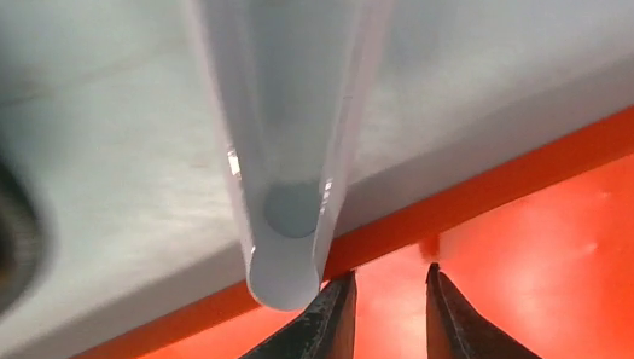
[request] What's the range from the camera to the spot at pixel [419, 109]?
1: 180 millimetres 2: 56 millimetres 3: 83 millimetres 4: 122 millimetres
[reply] 4: 122 millimetres
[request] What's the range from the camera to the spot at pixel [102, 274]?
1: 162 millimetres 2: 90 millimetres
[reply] 1: 162 millimetres
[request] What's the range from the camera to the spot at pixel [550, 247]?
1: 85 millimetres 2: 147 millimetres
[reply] 2: 147 millimetres
